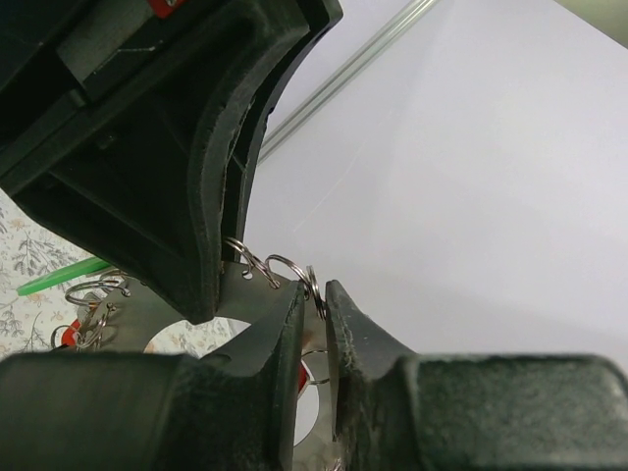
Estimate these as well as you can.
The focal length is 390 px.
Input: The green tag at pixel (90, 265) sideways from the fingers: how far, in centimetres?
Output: Left 9.2 cm.
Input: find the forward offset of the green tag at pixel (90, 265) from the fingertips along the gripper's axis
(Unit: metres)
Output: 0.010 m.
